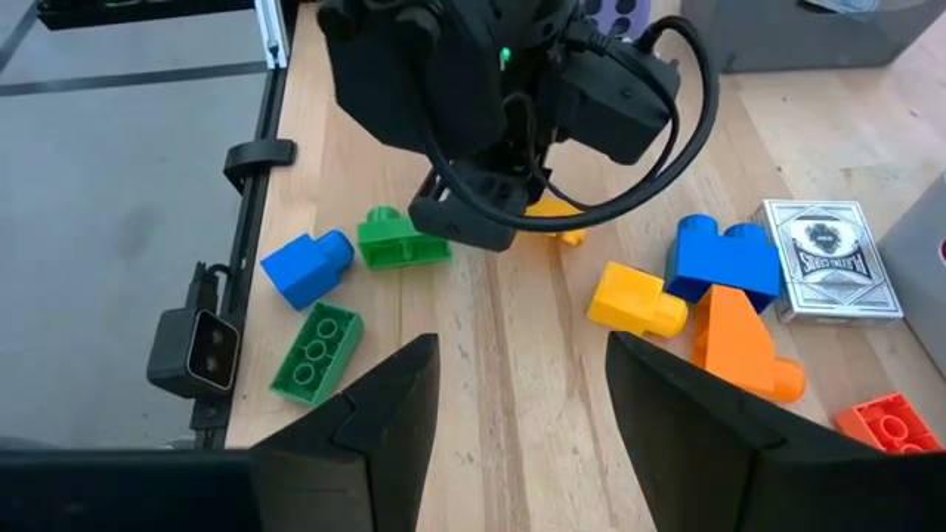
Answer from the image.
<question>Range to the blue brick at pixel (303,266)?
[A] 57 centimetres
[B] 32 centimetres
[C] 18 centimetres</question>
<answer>B</answer>
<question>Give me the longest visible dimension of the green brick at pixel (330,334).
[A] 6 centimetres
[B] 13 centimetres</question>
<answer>A</answer>
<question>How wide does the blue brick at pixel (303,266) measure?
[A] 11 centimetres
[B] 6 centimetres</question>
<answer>B</answer>
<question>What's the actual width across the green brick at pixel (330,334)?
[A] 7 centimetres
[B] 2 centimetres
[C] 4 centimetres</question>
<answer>C</answer>
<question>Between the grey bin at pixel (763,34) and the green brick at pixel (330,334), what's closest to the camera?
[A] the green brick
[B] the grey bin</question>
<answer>A</answer>
